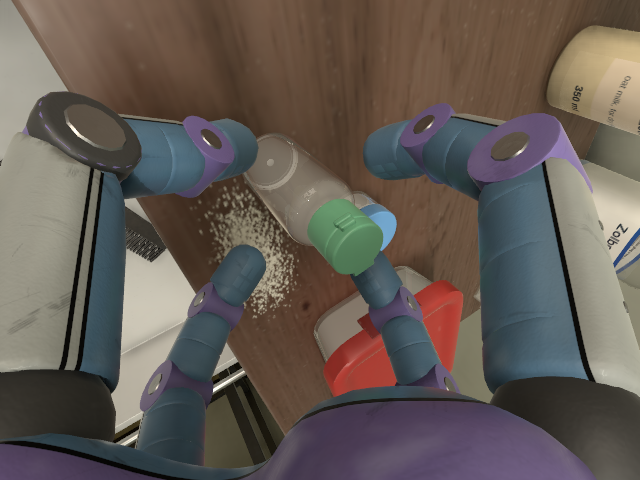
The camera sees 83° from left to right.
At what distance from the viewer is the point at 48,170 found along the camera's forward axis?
0.221 feet

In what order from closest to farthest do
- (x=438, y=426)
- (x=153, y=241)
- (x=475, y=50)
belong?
(x=438, y=426)
(x=475, y=50)
(x=153, y=241)

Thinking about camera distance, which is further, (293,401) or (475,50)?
(293,401)

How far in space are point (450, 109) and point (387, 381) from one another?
292 mm

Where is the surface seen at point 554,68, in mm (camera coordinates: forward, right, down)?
(288, 187, -137)

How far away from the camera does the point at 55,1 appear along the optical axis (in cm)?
12.6

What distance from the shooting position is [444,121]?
4.50 inches

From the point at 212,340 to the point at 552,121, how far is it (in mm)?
149

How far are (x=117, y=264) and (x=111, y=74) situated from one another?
115 millimetres

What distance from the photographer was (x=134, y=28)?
0.465 ft

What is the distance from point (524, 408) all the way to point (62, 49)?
0.178m

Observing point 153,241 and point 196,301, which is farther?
point 153,241

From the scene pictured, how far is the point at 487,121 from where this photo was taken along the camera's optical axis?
0.327 feet

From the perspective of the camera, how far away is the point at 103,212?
2.75 inches

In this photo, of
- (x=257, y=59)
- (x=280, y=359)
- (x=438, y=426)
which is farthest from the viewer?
(x=280, y=359)

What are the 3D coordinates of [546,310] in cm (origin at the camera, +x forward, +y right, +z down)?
(5.7, 3.6, 1.1)

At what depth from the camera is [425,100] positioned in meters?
0.243

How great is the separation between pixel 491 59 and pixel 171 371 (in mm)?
277

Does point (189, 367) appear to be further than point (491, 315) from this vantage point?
Yes

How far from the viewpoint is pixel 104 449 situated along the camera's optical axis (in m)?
0.046

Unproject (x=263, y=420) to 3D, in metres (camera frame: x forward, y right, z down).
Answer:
(1.472, -0.231, 0.737)

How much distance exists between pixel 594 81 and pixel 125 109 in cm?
31.4

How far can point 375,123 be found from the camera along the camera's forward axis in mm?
232
